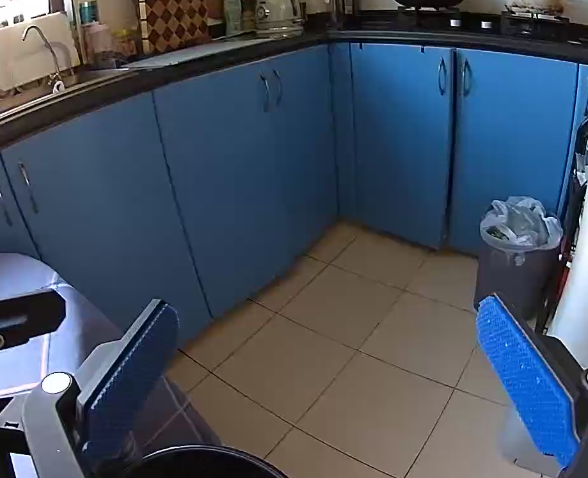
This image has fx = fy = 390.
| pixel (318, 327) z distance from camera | 1.191 m. |
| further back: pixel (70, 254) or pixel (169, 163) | Pixel (169, 163). |
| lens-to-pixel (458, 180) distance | 1.209 m. |
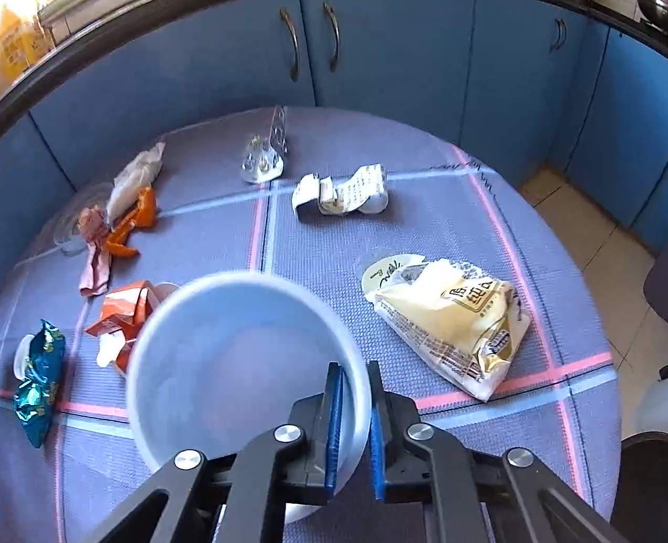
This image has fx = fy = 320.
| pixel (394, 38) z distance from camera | 0.429 m. |
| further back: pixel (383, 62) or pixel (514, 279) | Pixel (383, 62). |
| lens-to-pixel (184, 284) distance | 0.199 m. |
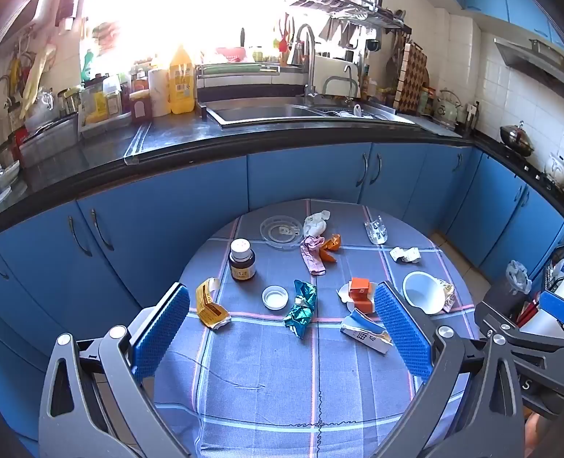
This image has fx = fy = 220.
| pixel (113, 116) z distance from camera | 0.516 m. |
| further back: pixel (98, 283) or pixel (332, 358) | Pixel (98, 283). |
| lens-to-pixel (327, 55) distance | 0.860 m. |
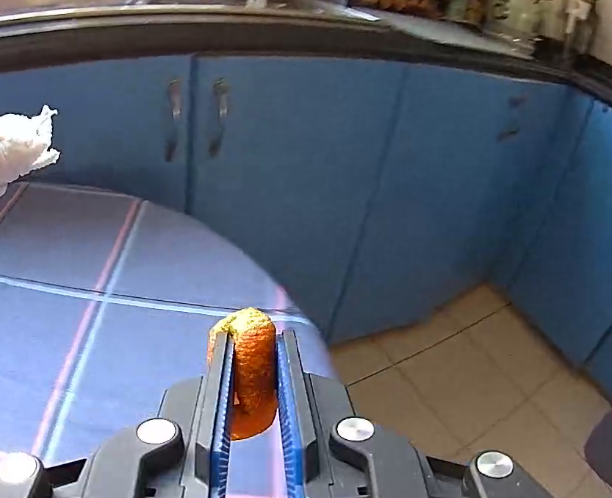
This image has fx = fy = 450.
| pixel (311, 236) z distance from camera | 0.846 m. |
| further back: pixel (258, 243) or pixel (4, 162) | Pixel (258, 243). |
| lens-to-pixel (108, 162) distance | 0.535 m. |
